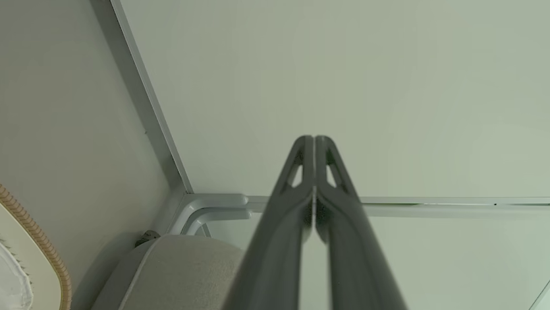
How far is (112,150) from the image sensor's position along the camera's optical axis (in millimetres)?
735

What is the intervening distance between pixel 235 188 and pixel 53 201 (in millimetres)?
421

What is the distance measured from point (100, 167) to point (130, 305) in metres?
0.28

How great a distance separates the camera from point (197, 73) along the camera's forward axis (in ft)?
2.29

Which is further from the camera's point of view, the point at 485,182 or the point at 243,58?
the point at 485,182

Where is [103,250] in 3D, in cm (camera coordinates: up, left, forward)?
(-19.8, 35.8, 71.8)

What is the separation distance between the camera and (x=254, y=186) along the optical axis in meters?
0.89

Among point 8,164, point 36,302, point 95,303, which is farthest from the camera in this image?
point 95,303

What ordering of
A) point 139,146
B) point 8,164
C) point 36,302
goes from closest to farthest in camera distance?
1. point 36,302
2. point 8,164
3. point 139,146

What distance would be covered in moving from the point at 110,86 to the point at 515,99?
2.781 feet

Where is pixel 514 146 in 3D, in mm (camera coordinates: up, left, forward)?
(18, -526, 662)

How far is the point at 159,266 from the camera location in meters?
0.69

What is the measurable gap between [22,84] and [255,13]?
401 mm

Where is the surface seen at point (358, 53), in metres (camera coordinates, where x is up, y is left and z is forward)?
(0.197, -0.163, 0.606)

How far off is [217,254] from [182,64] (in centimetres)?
41.0

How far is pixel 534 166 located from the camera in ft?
2.25

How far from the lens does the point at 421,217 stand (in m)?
0.83

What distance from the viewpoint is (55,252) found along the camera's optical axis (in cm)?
42.5

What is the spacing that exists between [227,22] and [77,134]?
0.36 meters

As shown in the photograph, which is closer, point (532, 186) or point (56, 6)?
point (56, 6)

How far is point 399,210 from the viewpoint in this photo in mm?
839

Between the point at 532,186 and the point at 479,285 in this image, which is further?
the point at 479,285

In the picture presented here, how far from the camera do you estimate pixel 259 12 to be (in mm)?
592
